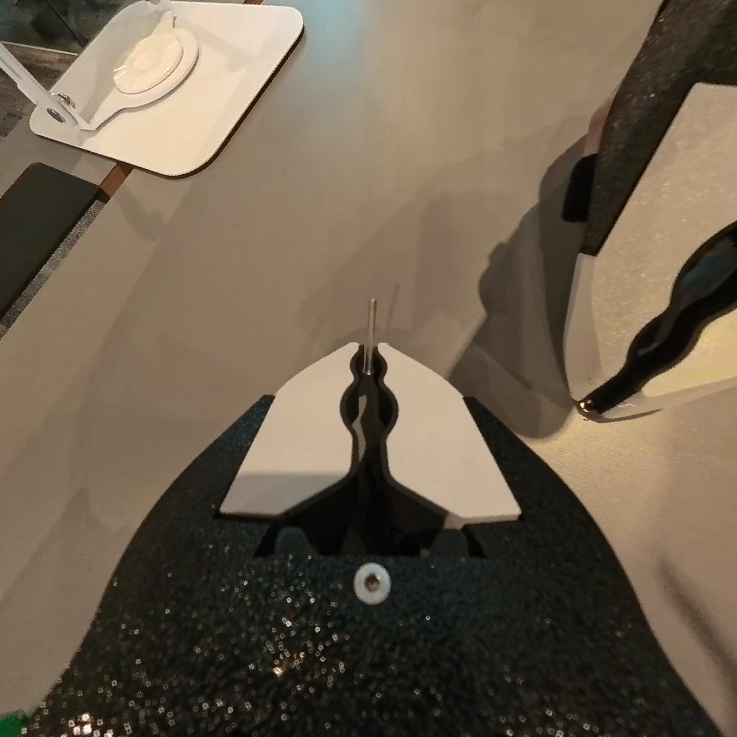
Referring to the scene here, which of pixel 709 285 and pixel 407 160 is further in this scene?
pixel 407 160

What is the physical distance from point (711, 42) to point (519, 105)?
130mm

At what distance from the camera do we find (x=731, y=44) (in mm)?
67

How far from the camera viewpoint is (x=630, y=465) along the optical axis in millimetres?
116

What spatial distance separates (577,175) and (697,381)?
7.6 centimetres

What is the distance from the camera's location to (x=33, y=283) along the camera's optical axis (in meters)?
0.226

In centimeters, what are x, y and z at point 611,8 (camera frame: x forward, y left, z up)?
(17.9, -14.1, 20.9)

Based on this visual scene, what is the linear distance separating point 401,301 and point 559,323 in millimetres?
72

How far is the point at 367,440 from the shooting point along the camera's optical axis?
139 mm

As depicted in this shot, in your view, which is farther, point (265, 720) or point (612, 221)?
point (612, 221)

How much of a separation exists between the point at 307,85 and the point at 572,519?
28.9cm

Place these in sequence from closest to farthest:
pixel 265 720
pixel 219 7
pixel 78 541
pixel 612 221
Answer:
pixel 265 720, pixel 612 221, pixel 78 541, pixel 219 7

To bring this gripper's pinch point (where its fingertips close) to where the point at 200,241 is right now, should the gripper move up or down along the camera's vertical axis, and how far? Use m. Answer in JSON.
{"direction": "up", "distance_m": 0.071}

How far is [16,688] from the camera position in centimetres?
13.9

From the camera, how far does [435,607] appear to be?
0.155 ft

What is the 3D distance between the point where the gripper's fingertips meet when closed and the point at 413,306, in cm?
3.2

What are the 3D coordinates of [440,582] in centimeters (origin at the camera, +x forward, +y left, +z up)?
(5.0, -1.2, -3.4)

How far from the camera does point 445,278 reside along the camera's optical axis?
0.154m

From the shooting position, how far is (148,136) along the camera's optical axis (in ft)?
0.762

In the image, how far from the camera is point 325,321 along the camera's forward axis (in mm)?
161

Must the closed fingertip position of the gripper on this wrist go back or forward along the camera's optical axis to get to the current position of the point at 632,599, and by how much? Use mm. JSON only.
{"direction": "back", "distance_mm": 93}

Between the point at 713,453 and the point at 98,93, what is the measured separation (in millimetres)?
461

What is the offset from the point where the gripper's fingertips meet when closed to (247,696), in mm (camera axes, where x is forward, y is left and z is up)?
(-105, 16, -50)

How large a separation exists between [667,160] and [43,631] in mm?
293

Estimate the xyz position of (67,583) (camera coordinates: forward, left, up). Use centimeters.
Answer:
(14.8, 14.4, -10.3)

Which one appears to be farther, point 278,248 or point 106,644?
point 278,248

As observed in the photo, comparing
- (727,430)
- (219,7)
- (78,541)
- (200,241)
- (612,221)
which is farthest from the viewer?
(219,7)
